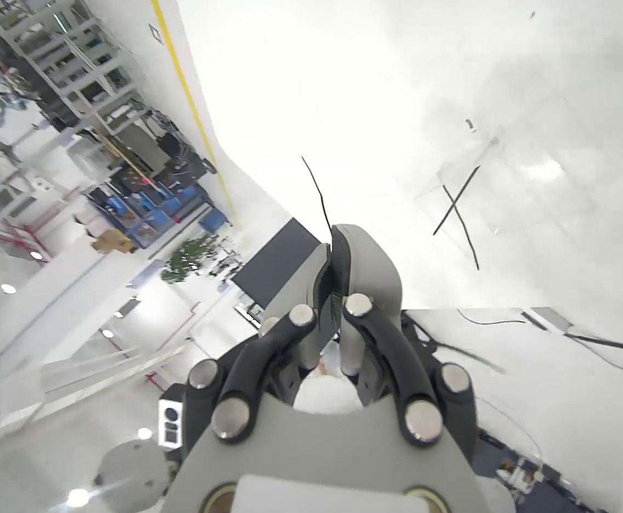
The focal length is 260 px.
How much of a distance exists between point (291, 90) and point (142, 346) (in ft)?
19.99

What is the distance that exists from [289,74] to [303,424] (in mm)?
320

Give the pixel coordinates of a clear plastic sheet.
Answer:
(513, 183)

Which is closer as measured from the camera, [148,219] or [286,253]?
[286,253]

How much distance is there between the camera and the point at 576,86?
122 mm

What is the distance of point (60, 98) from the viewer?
2526mm

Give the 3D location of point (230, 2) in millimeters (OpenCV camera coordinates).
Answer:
(-85, -267, 249)

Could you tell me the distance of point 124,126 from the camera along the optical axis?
3.45m

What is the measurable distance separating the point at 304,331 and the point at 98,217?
14.969 feet

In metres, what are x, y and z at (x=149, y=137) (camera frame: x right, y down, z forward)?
(-2.224, -1.661, 3.546)

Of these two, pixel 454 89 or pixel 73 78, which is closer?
pixel 454 89

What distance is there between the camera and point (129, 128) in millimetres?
3495

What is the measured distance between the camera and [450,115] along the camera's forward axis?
187 mm

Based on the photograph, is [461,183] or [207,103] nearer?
[461,183]

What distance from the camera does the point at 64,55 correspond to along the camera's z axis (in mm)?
2596

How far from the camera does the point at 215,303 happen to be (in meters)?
5.35

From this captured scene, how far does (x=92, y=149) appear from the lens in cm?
342.8

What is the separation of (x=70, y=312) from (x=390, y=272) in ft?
15.14

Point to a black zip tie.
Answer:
[318, 189]
